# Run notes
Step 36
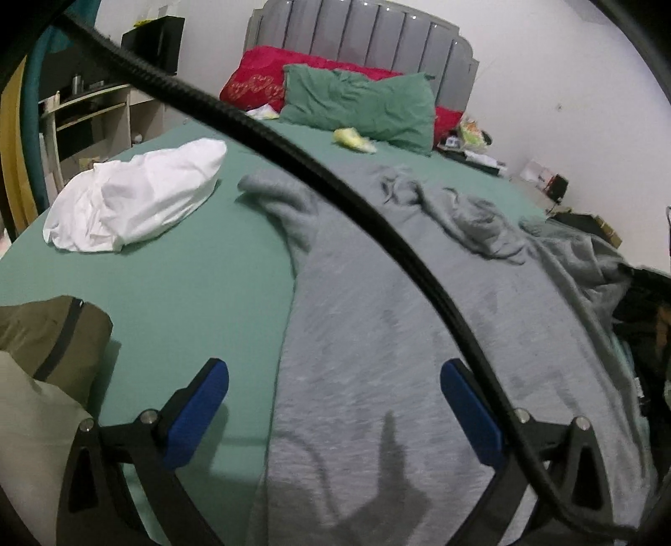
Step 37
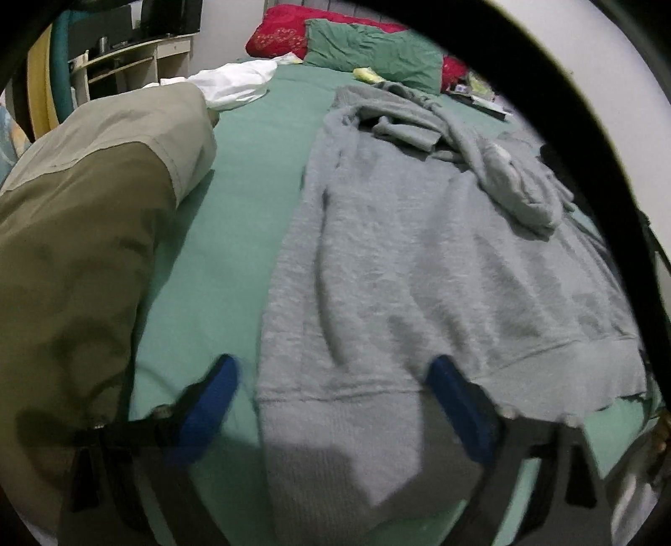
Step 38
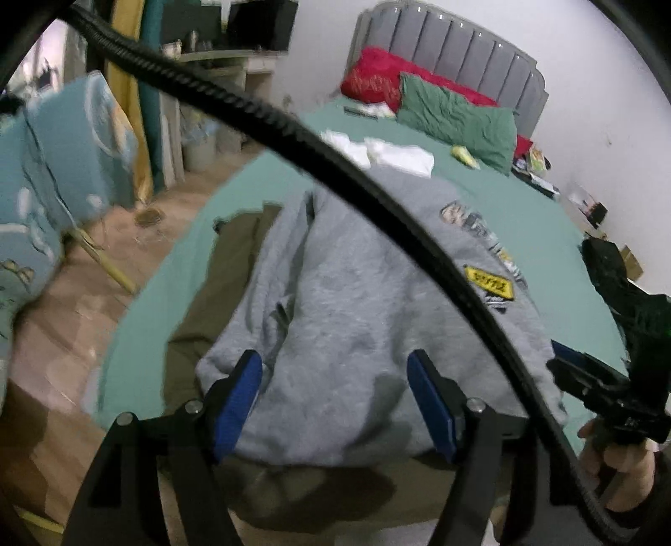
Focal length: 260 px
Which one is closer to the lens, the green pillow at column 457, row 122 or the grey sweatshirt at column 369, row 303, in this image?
The grey sweatshirt.
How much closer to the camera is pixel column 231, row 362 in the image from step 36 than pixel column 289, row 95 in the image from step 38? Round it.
56 inches.
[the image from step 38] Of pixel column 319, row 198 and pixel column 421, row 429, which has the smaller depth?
Pixel column 421, row 429.
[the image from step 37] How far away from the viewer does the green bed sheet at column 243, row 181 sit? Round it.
8 inches.
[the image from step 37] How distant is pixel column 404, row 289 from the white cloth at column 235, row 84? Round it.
17 inches.
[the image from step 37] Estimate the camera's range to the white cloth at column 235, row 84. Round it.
12 inches.
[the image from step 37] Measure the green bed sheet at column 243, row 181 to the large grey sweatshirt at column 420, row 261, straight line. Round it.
6 inches.
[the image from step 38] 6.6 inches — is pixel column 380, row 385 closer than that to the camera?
Yes.
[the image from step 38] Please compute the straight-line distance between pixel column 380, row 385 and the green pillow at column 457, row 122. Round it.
55 inches.
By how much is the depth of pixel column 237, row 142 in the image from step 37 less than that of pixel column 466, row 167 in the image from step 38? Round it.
22 inches.
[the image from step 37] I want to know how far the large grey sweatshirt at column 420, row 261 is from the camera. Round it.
7 inches.
